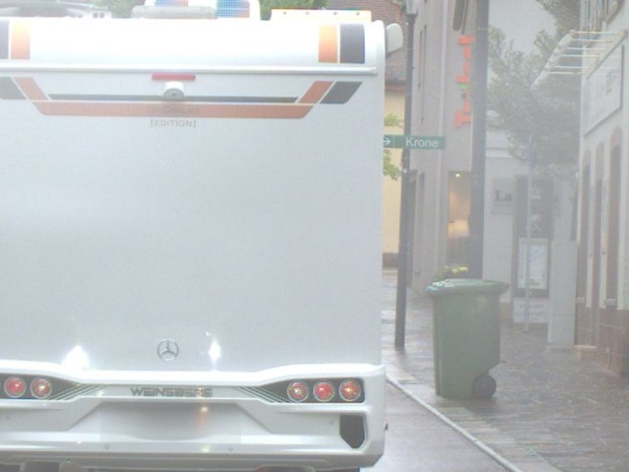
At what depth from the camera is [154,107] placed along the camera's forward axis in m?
14.6

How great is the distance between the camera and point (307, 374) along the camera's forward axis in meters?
14.6

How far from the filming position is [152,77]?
14576mm

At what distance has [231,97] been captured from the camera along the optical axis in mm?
14629

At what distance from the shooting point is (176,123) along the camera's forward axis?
1456 centimetres

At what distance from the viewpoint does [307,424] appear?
47.7 feet

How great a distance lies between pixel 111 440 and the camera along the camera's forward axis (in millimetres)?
14496
